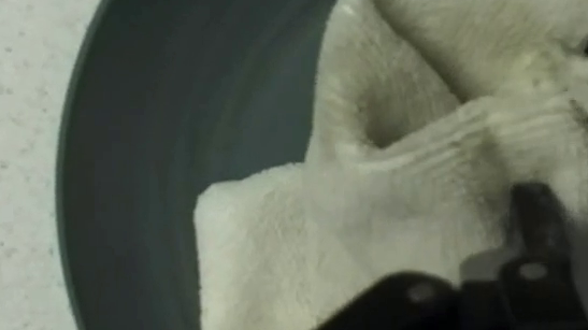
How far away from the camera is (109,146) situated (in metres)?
0.24

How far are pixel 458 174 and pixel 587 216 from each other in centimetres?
2.9

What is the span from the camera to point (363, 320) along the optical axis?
0.11 metres

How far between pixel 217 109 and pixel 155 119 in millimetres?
18

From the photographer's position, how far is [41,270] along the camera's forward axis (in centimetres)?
29.7

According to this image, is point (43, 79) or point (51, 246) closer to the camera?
point (43, 79)

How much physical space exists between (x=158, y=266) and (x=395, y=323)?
0.495 ft

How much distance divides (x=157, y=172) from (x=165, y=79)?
0.096ft

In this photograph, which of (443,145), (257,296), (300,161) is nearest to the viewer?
(443,145)

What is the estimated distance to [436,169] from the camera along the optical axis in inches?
6.60

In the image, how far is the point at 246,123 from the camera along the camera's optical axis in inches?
9.38

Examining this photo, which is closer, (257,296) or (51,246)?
(257,296)

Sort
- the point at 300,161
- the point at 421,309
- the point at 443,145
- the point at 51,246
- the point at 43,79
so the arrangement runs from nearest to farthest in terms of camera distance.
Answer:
the point at 421,309, the point at 443,145, the point at 300,161, the point at 43,79, the point at 51,246

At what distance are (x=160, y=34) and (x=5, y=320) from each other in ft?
0.47

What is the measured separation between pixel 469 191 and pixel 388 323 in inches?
2.45

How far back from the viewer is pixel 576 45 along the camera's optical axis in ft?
0.58

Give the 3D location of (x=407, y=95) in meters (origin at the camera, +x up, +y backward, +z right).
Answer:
(0.016, -0.183, 0.027)

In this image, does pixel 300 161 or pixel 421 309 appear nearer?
pixel 421 309

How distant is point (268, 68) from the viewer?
23.0 cm

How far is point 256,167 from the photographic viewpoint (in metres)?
0.24

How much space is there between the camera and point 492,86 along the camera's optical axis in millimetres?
184

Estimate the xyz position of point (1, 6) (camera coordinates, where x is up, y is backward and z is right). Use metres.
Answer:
(0.050, -0.267, -0.090)

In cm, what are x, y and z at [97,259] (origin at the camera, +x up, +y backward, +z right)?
(-2.7, -24.7, -5.6)
